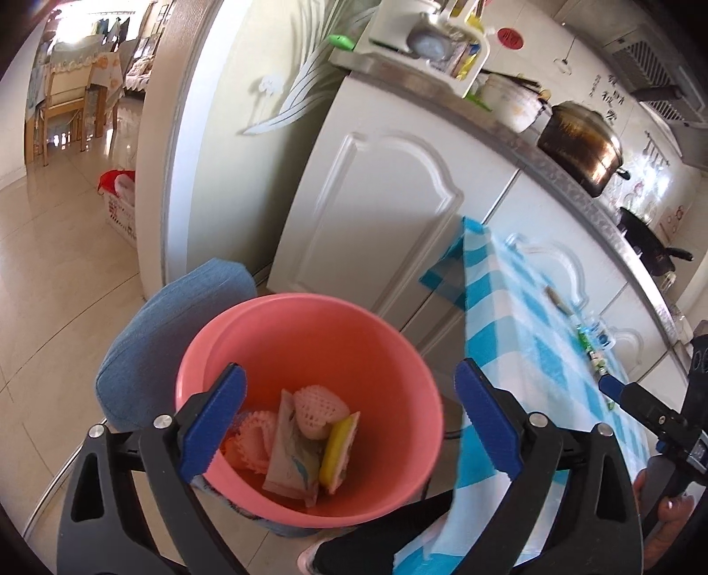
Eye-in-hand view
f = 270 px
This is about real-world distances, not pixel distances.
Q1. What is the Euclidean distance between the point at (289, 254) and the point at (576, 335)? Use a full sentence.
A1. From the point at (289, 254) to the point at (576, 335) it is 68.7 centimetres.

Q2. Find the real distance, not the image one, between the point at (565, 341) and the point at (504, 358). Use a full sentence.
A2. Between the point at (565, 341) and the point at (504, 358), the distance is 18.3 centimetres.

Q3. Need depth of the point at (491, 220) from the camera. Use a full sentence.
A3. Looking through the camera, the point at (491, 220) is about 48.9 centimetres away.

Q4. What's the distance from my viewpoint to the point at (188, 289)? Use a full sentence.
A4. Looking through the camera, the point at (188, 289) is about 24.0 centimetres away.

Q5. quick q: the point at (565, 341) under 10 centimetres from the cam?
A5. no

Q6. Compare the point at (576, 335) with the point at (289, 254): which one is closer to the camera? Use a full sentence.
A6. Of the two, the point at (576, 335) and the point at (289, 254), the one nearest the camera is the point at (576, 335).

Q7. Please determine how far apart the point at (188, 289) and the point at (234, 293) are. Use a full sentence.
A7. The 3D distance between the point at (188, 289) and the point at (234, 293) comes to 6.7 centimetres.

